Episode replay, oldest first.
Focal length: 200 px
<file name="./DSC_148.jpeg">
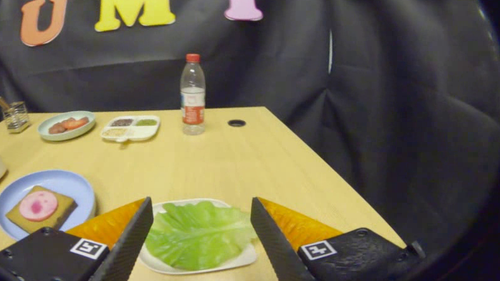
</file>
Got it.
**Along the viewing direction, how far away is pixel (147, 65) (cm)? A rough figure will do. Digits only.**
69

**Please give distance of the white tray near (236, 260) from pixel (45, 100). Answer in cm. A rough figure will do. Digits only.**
104

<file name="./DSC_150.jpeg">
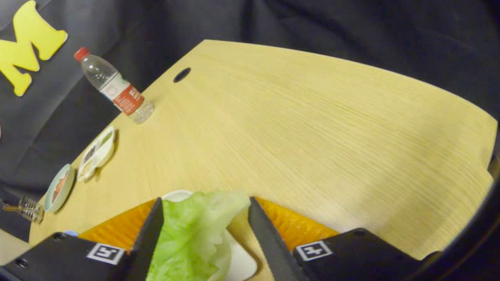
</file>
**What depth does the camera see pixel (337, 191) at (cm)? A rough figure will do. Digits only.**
16

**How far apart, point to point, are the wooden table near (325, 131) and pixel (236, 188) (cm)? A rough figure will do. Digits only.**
11

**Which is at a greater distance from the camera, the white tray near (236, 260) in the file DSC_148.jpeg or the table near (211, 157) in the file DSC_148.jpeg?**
table

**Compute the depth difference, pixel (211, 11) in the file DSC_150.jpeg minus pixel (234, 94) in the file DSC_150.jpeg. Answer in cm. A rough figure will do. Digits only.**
34

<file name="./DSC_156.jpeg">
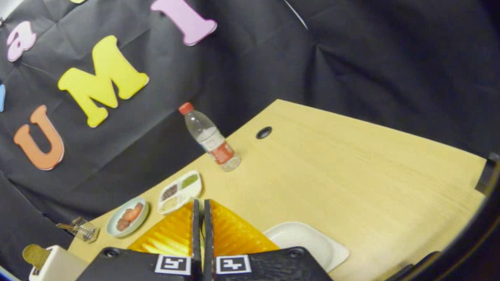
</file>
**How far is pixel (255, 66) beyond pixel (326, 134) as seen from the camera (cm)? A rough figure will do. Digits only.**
39

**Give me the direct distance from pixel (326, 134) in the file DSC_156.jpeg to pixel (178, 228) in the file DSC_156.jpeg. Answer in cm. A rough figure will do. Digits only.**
41

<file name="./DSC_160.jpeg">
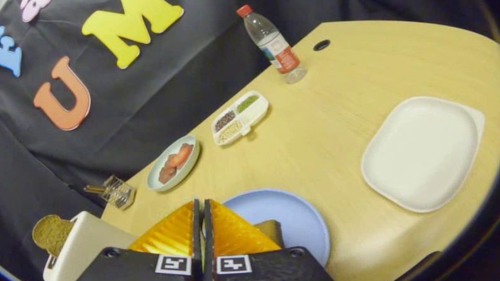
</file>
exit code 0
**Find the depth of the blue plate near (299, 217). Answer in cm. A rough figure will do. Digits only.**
23

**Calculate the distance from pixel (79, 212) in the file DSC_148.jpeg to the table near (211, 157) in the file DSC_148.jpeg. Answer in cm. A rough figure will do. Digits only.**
28

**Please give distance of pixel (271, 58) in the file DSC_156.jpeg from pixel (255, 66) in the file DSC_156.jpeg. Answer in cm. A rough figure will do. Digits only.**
9

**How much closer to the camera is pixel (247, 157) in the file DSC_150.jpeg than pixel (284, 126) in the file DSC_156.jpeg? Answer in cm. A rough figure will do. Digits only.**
35

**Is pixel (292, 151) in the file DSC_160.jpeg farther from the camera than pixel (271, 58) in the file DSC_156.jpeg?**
no

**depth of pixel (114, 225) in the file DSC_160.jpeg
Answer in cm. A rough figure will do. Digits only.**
49

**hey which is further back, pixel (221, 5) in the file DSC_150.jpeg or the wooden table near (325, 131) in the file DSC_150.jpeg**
pixel (221, 5) in the file DSC_150.jpeg

